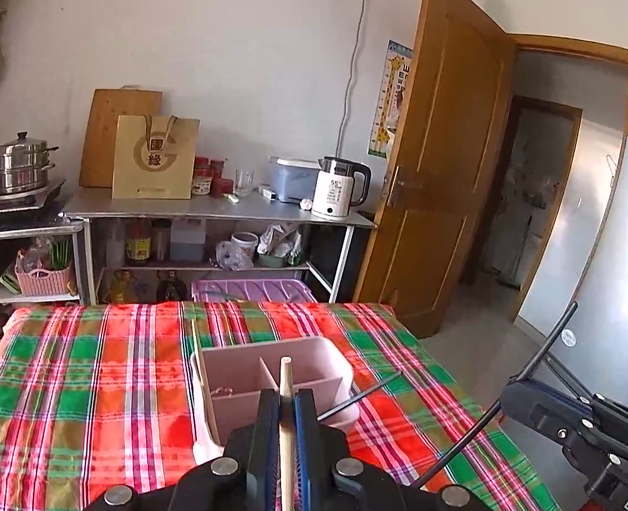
distance camera to the plaid tablecloth at column 70, row 422:
29.6 centimeters
distance between the purple bin at column 249, row 291 and the wooden door at column 438, row 154:
106.4 centimeters
measured depth of the pink divided caddy at column 237, row 372:
31.6 centimeters
viewer distance to the purple bin at column 249, row 291:
148.1 centimeters
direct distance the plaid tablecloth at column 70, row 422–the pink divided caddy at column 237, row 372:
22.9 centimeters
depth of the wooden door at column 438, row 154:
146.3 centimeters
